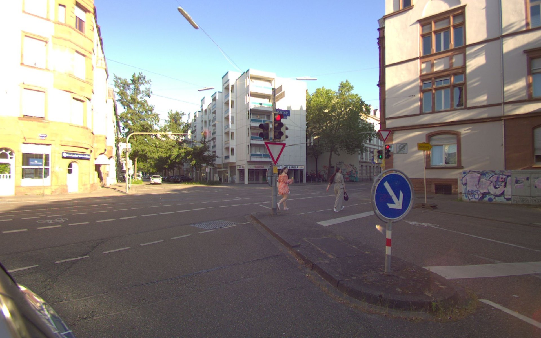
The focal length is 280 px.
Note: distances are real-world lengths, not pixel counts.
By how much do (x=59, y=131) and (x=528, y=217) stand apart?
87.8 ft

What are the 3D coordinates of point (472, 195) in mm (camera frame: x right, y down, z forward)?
(10681, 1392, 14549)

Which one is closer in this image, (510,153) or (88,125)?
(510,153)

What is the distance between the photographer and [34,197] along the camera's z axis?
1800 cm

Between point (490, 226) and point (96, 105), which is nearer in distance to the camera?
point (490, 226)

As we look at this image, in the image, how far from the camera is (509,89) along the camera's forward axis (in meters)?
17.0

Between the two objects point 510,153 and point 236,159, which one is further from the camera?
point 236,159

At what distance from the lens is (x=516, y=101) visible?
16685mm

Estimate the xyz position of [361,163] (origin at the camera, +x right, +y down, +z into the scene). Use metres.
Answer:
(20.69, -0.98, 61.20)

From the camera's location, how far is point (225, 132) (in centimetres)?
5158

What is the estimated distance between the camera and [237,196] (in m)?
19.4

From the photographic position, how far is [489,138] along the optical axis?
58.0 feet

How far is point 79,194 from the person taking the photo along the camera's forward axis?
831 inches

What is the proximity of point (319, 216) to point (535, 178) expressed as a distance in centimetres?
1117

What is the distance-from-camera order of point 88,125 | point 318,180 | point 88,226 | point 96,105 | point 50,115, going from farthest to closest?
point 318,180 > point 96,105 > point 88,125 > point 50,115 > point 88,226

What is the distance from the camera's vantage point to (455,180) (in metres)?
18.7

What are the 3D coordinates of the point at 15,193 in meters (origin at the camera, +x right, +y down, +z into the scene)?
(-16.53, 1.66, 18.55)

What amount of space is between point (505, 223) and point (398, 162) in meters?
12.6

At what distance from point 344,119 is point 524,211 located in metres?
53.1

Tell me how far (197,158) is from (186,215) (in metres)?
42.8

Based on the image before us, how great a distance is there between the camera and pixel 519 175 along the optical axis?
13378 mm

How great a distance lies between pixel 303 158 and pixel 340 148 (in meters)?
10.7

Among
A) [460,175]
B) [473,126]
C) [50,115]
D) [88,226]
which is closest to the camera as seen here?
[88,226]
